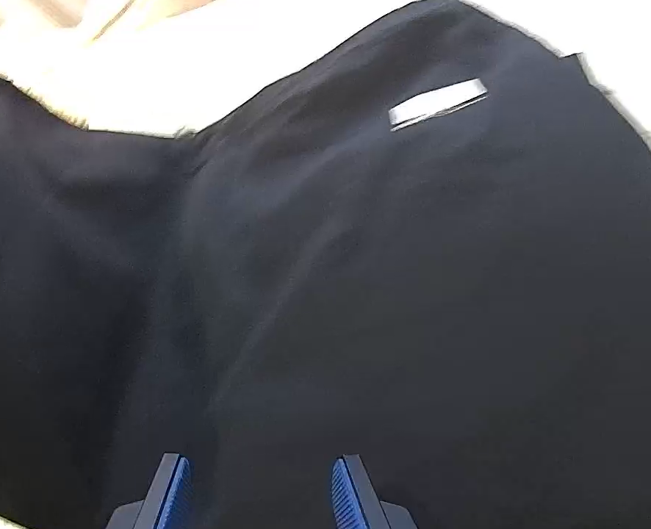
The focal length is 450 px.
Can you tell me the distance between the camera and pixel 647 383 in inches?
4.96

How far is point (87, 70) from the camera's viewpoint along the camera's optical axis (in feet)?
2.793

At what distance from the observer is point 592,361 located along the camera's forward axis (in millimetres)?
135

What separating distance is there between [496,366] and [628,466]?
5.8cm

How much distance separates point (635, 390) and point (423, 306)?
0.081 m

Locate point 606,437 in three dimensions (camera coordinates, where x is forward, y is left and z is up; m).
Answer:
(0.123, -0.093, -0.049)

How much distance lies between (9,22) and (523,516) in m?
2.014

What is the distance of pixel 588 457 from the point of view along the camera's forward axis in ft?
0.400

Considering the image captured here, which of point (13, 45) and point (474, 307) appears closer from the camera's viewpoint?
point (474, 307)

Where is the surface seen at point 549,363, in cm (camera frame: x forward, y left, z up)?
(13.8, -7.4, -2.9)

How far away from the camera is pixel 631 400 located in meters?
0.125

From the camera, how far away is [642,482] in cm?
11.1

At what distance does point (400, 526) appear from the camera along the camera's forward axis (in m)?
0.081

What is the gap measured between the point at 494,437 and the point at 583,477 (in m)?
0.034

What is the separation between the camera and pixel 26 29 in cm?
135.7

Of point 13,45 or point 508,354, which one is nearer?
point 508,354

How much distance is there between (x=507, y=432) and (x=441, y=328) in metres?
0.041

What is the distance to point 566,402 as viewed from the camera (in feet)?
0.431

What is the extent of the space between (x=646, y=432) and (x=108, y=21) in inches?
45.10

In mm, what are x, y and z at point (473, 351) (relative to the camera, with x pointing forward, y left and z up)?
(145, -49, -27)
